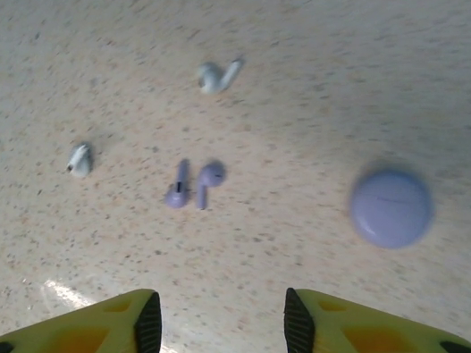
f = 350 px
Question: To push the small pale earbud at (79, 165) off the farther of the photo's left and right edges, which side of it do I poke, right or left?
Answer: left

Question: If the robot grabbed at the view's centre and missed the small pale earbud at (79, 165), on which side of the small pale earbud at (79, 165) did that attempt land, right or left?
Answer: right

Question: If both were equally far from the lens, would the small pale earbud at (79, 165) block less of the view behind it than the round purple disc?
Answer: yes

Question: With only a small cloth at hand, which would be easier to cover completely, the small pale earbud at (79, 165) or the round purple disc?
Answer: the small pale earbud

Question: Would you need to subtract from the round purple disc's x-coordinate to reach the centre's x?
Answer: yes

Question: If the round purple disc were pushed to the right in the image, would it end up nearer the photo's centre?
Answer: no

